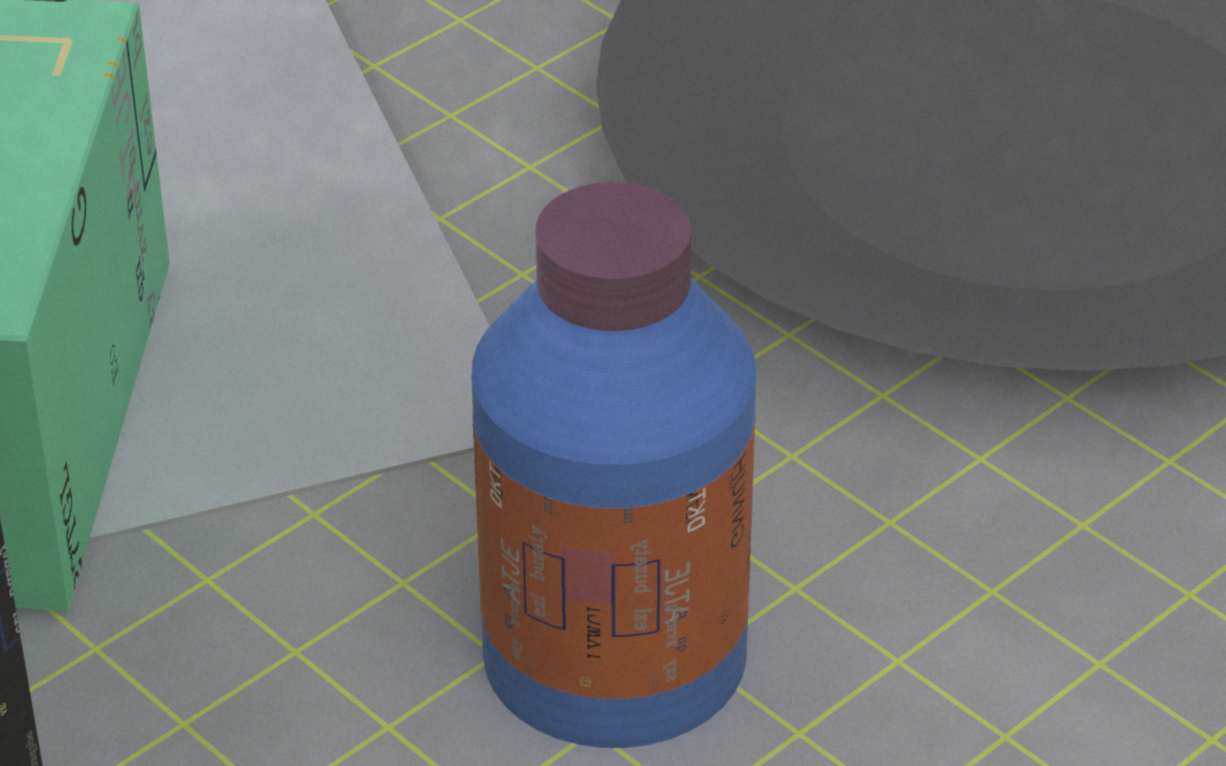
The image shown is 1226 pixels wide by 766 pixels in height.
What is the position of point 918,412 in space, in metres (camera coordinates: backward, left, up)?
(-0.768, -0.071, -0.007)

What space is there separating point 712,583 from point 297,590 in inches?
4.16

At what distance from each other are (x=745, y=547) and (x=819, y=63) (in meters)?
0.22

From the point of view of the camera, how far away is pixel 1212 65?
0.86 metres

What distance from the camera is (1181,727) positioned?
0.69m

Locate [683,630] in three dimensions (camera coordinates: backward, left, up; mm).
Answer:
(-671, -14, -50)

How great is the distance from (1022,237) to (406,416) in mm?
161

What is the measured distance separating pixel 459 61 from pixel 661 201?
0.800ft

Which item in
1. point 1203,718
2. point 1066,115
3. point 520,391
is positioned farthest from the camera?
point 1066,115

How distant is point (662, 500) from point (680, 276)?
45 mm

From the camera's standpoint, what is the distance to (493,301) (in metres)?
0.80

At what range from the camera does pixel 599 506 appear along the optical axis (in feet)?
2.11

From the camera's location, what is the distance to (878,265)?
0.80m

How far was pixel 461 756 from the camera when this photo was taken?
2.255ft

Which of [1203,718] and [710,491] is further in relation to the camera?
[1203,718]

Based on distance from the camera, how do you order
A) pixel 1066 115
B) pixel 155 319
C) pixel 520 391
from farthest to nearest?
pixel 1066 115
pixel 155 319
pixel 520 391

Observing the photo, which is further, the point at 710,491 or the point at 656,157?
the point at 656,157

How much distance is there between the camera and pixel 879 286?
78.6 centimetres

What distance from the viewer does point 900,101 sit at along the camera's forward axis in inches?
33.59

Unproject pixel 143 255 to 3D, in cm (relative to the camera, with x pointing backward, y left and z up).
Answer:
(-77.5, 11.0, 3.0)

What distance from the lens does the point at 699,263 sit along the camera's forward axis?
81.0cm
